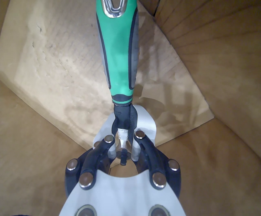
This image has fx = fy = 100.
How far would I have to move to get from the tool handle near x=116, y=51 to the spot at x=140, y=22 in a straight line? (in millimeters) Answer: 63 millimeters
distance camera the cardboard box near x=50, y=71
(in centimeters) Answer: 13.4 centimeters
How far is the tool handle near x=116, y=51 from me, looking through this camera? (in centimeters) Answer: 6.4 centimeters
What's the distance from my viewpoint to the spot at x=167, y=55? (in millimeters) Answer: 106 millimeters
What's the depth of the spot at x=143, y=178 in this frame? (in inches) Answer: 2.3 inches
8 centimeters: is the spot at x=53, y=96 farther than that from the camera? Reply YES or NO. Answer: YES
